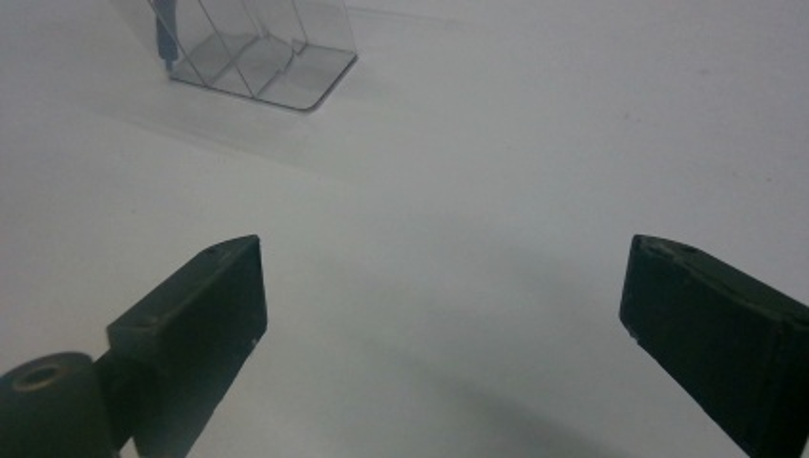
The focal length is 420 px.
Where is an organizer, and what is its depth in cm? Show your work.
Location: (258, 48)
Edges: (155, 55), (355, 55)
Apparent size = 355 - 155 = 200 px
Real size ≈ 12.7 cm
Depth = focal length * real size / apparent size = 420 * 12.7 / 200 = 26.7 cm
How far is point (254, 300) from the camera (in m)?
0.091
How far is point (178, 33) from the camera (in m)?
0.235
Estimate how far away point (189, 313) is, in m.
0.067
